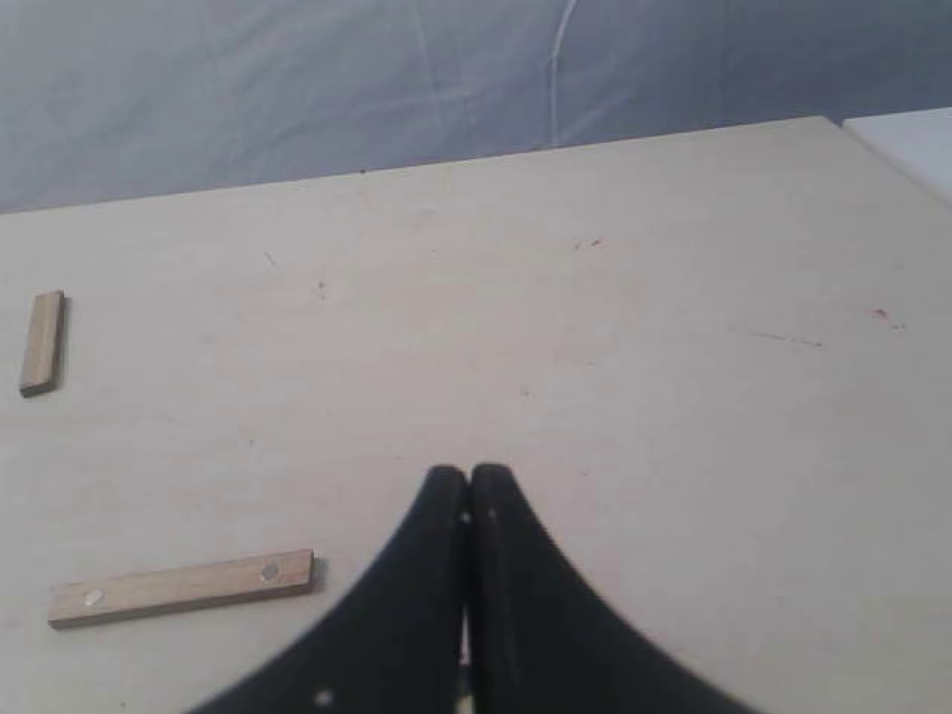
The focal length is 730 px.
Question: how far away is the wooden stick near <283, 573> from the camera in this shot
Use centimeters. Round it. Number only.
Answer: 32

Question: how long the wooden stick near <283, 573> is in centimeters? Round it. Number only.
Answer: 11

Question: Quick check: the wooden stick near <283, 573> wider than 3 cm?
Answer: Nope

